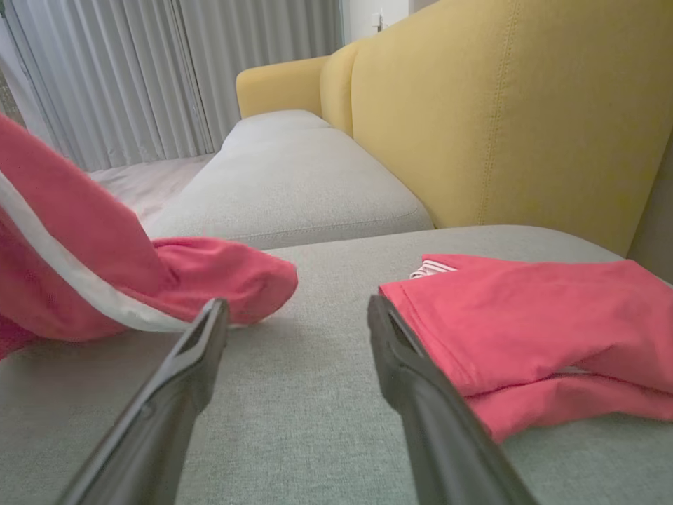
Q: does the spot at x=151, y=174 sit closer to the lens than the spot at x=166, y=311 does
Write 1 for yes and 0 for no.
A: 0
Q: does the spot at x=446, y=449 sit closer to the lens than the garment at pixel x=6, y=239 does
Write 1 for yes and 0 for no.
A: 1
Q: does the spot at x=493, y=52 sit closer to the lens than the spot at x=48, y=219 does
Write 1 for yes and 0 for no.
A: 0
